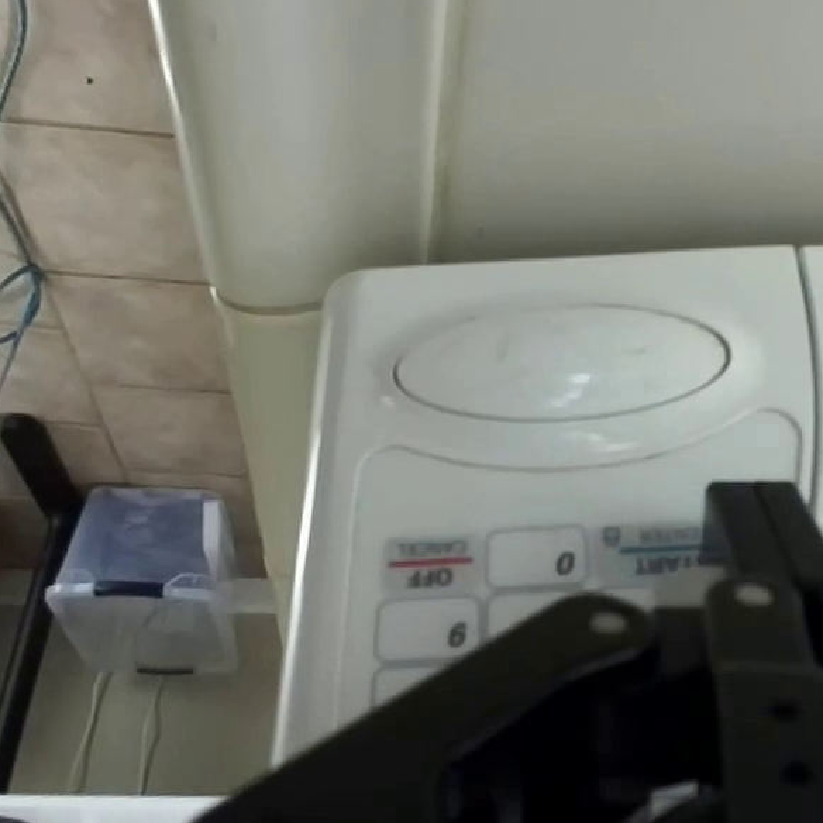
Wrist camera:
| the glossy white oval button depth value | 19.8 cm |
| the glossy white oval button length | 6.4 cm |
